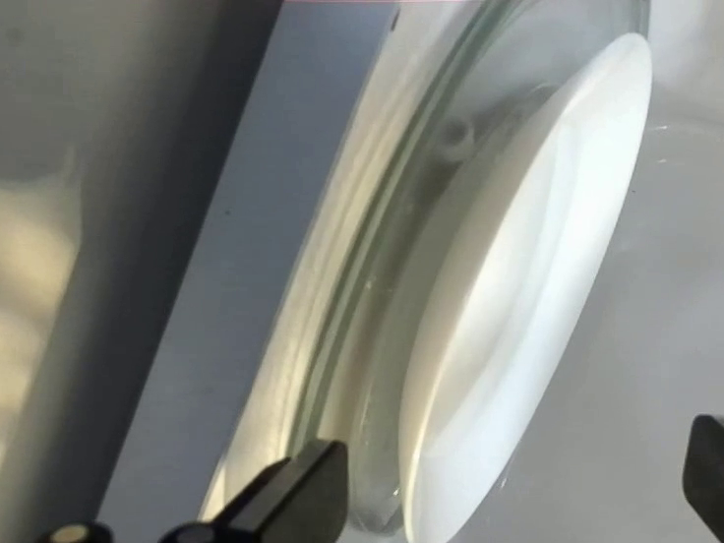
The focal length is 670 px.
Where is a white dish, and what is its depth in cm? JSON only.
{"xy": [507, 301], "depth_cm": 27.0}
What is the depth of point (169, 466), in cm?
15.4
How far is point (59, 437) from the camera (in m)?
0.161
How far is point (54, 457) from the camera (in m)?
0.162
